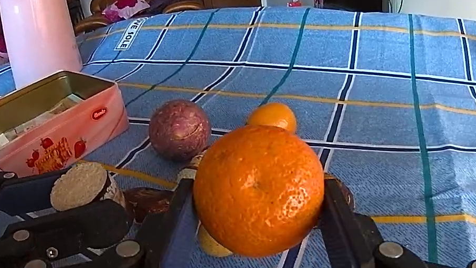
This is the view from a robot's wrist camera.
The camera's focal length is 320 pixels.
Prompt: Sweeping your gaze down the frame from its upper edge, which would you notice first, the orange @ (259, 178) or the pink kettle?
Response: the pink kettle

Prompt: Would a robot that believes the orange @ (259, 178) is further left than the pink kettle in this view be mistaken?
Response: yes

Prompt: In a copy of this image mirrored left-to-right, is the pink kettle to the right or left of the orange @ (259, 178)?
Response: right

